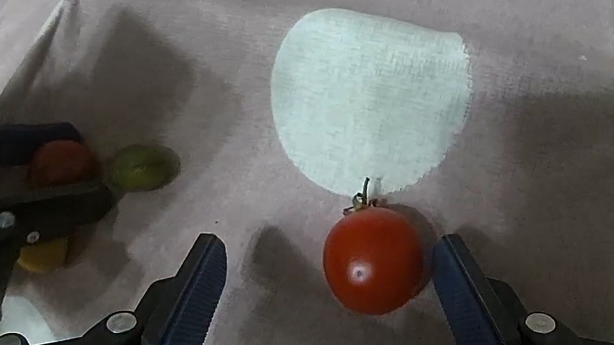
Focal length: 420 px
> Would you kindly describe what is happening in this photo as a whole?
A round red tomato with a short stem sits between the two dark fingers of a gripper, on a greyish-pink cloth with pale rounded patches. At the left, a dark piece of equipment partly hides a reddish round item and a yellow one, with a small green oval item beside it. Soft shadows fall across the cloth.
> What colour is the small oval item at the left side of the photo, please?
Green
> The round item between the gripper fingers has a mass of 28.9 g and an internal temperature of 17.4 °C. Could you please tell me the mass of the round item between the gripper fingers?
28.9 g
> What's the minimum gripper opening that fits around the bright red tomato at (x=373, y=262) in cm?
3.1 centimeters.
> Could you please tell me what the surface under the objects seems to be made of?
Fabric or cloth
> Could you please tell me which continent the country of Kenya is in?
Kenya is in Africa.
